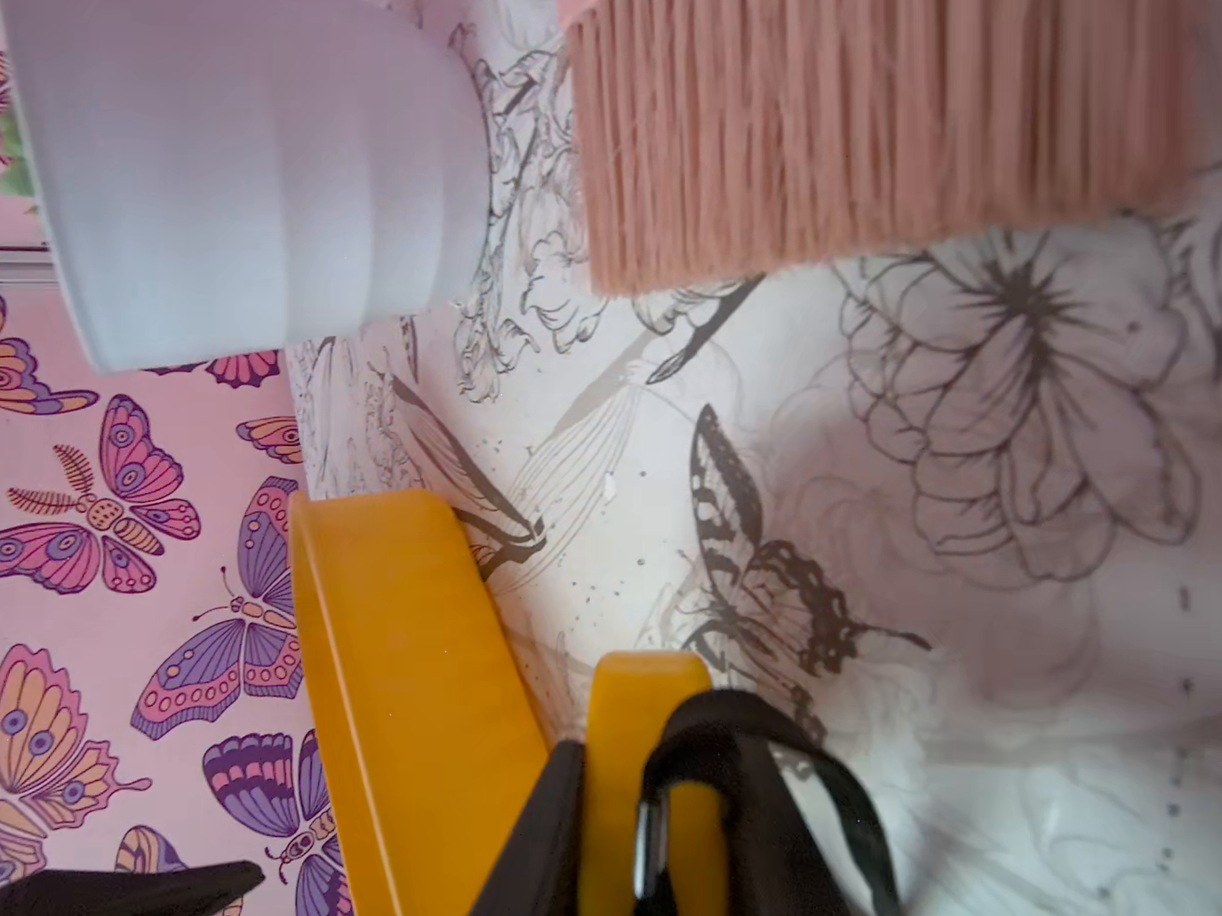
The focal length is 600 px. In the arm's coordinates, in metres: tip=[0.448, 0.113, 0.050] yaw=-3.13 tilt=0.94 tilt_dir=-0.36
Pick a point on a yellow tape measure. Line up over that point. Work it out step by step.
Yellow tape measure: at (649, 712)
Going straight down, the gripper lands at: (828, 677)
Offset right in the picture ~ 0.004 m
Offset up in the picture ~ 0.015 m, ignoring height (the point only appears below the landing spot because of the viewpoint)
Picture right, in the arm's axes = (cos(yaw), sin(yaw)) = (cos(-3.13), sin(-3.13)) = (-1.000, -0.012)
Picture up, in the arm's axes = (-sin(yaw), cos(yaw)) = (0.012, -1.000)
Move = offset right * picture right + offset up * picture up = 0.004 * (-1.000, -0.012) + 0.015 * (0.012, -1.000) = (-0.004, -0.015) m
New position = tip + move = (0.448, 0.113) + (-0.004, -0.015) = (0.444, 0.098) m
Length of the move = sqrt((-0.004)**2 + (-0.015)**2) = 0.016 m
Lined up to begin with (within 0.02 m)? 0.016 < 0.02, so yes
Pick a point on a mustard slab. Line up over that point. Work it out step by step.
Mustard slab: at (410, 694)
Going straight down, the gripper lands at: (828, 677)
Offset right in the picture ~ -0.145 m
Offset up in the picture ~ -0.058 m
Picture right, in the arm's axes = (cos(yaw), sin(yaw)) = (cos(-3.13), sin(-3.13)) = (-1.000, -0.012)
Picture up, in the arm's axes = (-sin(yaw), cos(yaw)) = (0.012, -1.000)
Move = offset right * picture right + offset up * picture up = -0.145 * (-1.000, -0.012) + (-0.058) * (0.012, -1.000) = (0.144, 0.060) m
New position = tip + move = (0.448, 0.113) + (0.144, 0.060) = (0.592, 0.173) m
Length of the move = sqrt(0.144**2 + 0.060**2) = 0.156 m
Lined up to begin with (within 0.02 m)? 0.156 >= 0.02, so no
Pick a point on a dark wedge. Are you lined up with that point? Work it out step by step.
Dark wedge: at (122, 898)
Going straight down, the gripper lands at: (828, 677)
Offset right in the picture ~ -0.210 m
Offset up in the picture ~ -0.135 m
Picture right, in the arm's axes = (cos(yaw), sin(yaw)) = (cos(-3.13), sin(-3.13)) = (-1.000, -0.012)
Picture up, in the arm's axes = (-sin(yaw), cos(yaw)) = (0.012, -1.000)
Move = offset right * picture right + offset up * picture up = -0.210 * (-1.000, -0.012) + (-0.135) * (0.012, -1.000) = (0.208, 0.138) m
New position = tip + move = (0.448, 0.113) + (0.208, 0.138) = (0.656, 0.251) m
Length of the move = sqrt(0.208**2 + 0.138**2) = 0.250 m
Lined up (within 0.02 m)? 0.250 >= 0.02, so no
